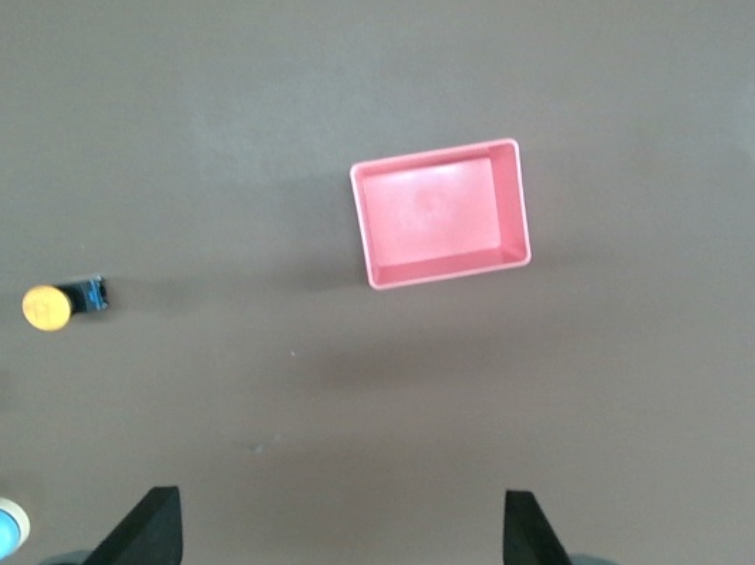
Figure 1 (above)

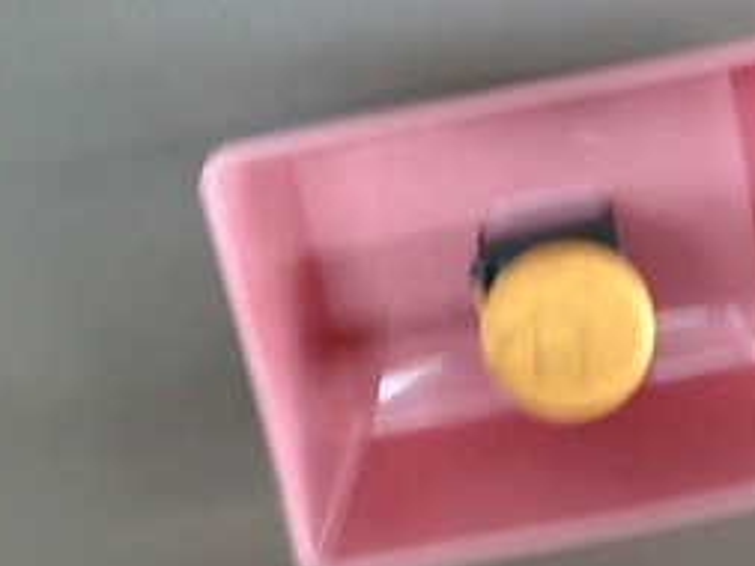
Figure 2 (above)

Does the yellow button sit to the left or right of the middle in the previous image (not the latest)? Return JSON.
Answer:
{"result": "left"}
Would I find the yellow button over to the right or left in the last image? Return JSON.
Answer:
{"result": "right"}
